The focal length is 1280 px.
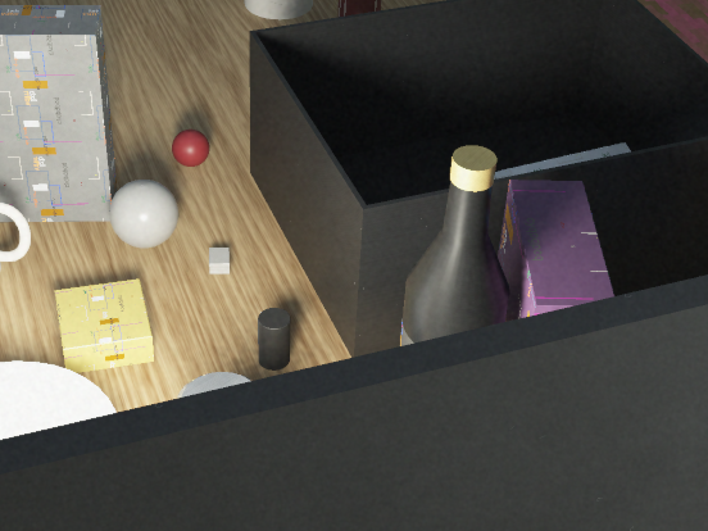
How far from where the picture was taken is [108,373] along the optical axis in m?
1.114

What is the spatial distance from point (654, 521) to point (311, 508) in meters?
0.240

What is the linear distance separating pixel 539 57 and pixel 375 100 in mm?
192

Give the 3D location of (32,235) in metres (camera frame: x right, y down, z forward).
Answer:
(-0.317, -0.030, 1.256)

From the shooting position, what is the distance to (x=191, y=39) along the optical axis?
5.117 feet

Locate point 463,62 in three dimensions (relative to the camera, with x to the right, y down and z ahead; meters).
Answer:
(0.116, -0.215, 1.360)

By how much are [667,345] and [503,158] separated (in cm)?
74.6

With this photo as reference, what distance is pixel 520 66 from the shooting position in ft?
4.569

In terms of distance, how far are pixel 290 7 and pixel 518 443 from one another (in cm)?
103.4

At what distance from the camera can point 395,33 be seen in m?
1.305

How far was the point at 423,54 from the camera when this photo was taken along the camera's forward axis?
133.4 centimetres

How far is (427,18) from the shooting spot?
1.308m

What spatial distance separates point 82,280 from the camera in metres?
1.208

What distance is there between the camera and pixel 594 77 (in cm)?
142.7
